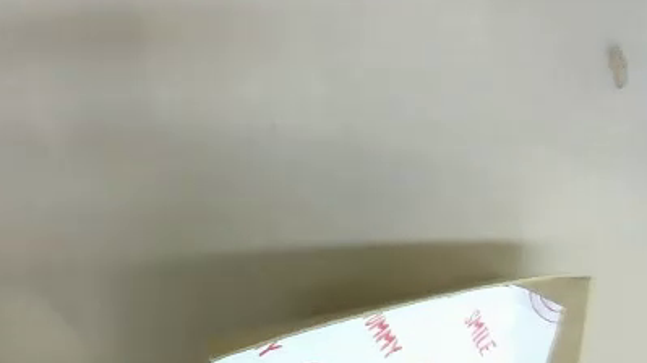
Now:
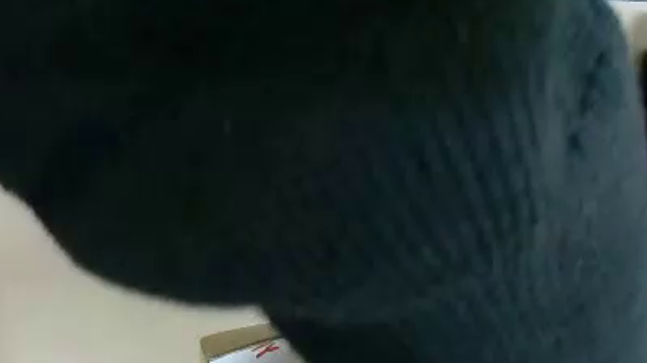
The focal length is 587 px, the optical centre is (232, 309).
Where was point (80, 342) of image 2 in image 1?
[115, 76]
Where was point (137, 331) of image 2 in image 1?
[232, 72]
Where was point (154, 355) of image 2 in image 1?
[256, 130]
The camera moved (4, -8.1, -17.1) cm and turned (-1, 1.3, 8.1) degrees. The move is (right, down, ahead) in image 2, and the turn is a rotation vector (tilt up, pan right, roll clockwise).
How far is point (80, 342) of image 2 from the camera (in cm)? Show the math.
Same point in image 1: (115, 76)
Lens distortion: too large to triangulate
Depth ≈ 32.1 cm
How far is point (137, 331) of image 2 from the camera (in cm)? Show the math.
Same point in image 1: (232, 72)
Lens distortion: too large to triangulate
Depth ≈ 32.5 cm
